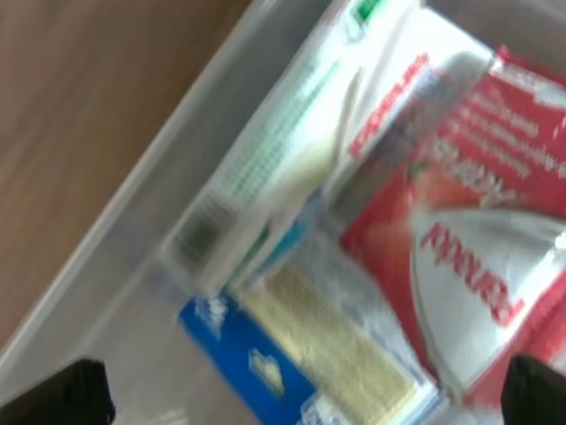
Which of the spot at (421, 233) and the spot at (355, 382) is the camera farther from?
the spot at (355, 382)
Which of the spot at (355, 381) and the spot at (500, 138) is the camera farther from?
the spot at (355, 381)
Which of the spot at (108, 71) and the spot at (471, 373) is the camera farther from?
the spot at (108, 71)
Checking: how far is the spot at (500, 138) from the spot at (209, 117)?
16.3 centimetres
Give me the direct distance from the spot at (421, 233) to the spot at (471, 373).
4.0 centimetres
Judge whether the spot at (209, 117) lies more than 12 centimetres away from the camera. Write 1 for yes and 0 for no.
1
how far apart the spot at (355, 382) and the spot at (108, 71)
22.2 centimetres
